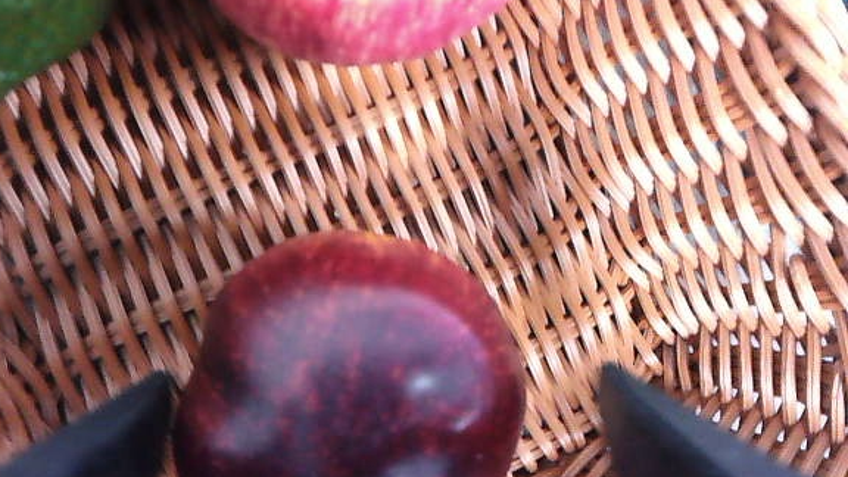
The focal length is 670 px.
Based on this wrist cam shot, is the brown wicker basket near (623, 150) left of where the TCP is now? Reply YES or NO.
NO
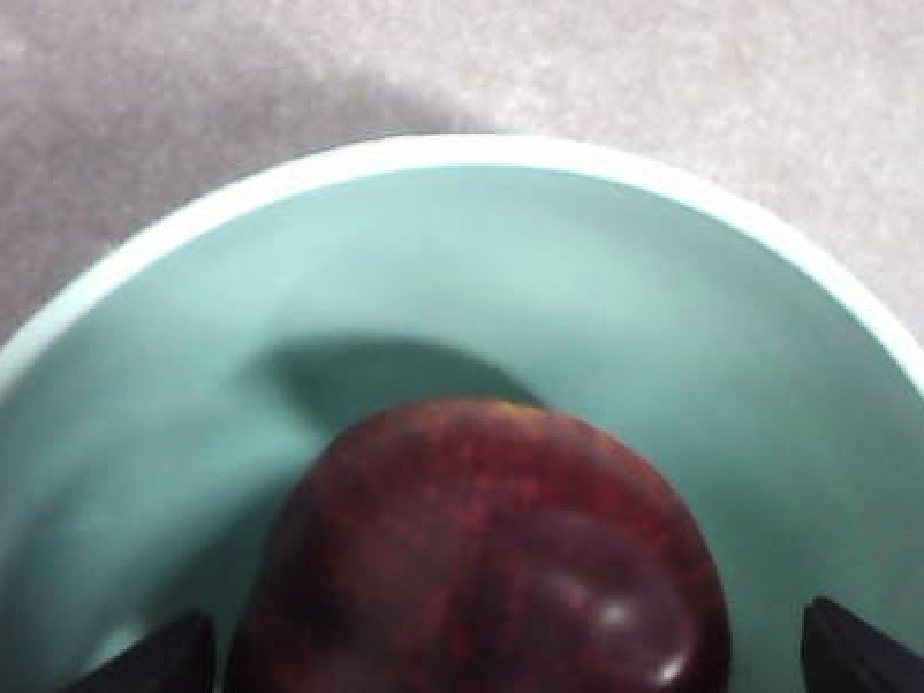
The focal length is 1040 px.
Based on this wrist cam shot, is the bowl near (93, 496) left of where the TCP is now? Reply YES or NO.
YES
